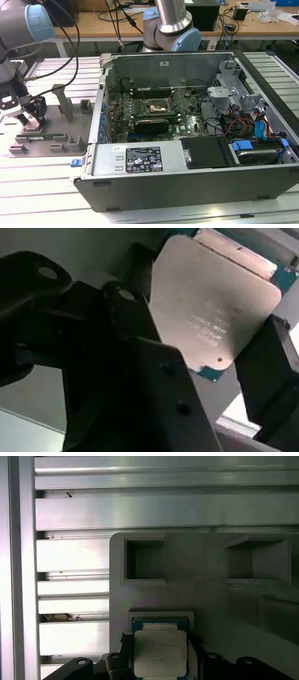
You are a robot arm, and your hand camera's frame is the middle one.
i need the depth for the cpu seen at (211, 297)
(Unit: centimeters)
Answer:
14.3 centimeters
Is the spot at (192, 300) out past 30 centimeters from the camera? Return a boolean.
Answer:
False
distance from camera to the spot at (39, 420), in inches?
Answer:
8.6 inches
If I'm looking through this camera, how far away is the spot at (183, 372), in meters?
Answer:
0.091 meters
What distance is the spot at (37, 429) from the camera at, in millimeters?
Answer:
225 millimeters
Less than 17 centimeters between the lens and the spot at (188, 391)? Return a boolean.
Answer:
True
